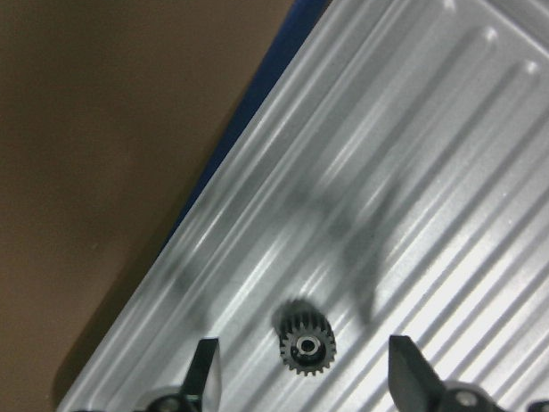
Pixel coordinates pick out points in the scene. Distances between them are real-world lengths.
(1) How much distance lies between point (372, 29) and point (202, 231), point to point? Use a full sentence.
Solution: Measured point to point, point (372, 29) and point (202, 231) are 9.5 centimetres apart.
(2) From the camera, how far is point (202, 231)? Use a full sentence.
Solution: Relative to the camera, point (202, 231) sits at a depth of 15.8 centimetres.
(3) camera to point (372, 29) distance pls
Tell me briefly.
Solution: Point (372, 29) sits 14.6 centimetres from the camera.
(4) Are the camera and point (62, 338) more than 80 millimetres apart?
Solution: yes
